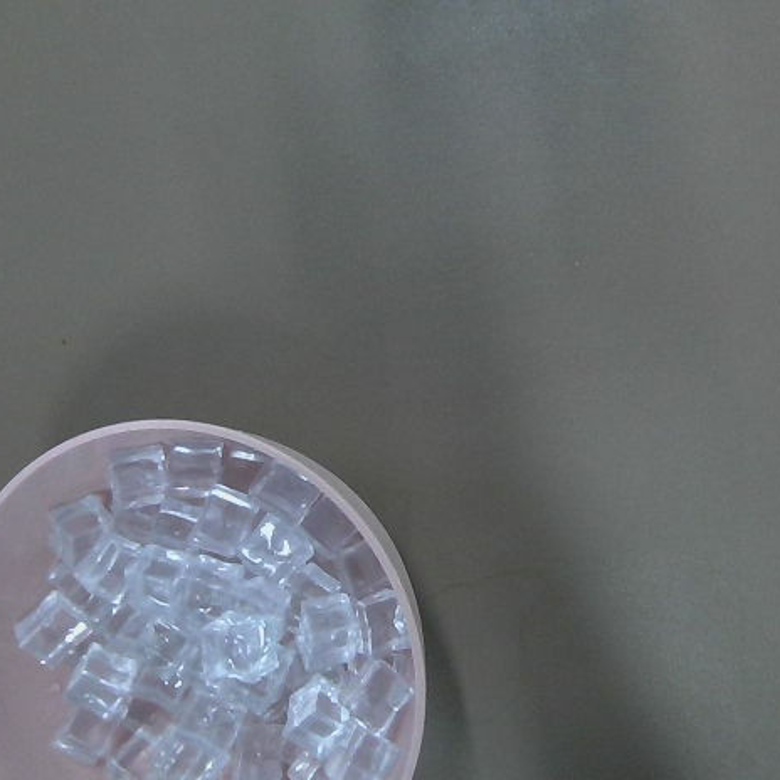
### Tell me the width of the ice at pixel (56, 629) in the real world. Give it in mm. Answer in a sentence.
It measures about 27 millimeters.

